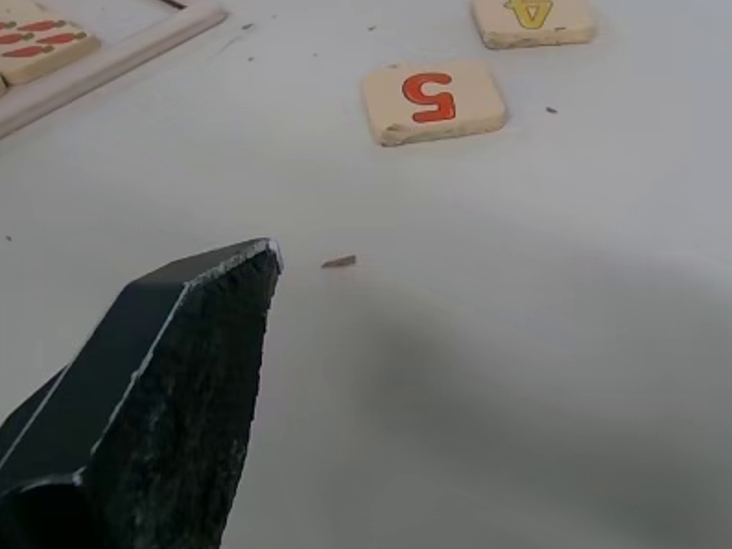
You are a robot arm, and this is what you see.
The range from the camera to the spot at (480, 454) is 12 centimetres.
From the lens, the spot at (238, 10) is about 23 centimetres away.
The z-distance from the camera to the spot at (133, 385) is 7 centimetres.
The depth of the spot at (465, 179) is 17 centimetres.
A string stretched from the spot at (465, 179) to the spot at (480, 454) would measure 7 centimetres.
The spot at (412, 277) appears at a camera distance of 15 centimetres.
A string stretched from the spot at (412, 277) to the spot at (133, 385) would measure 9 centimetres.
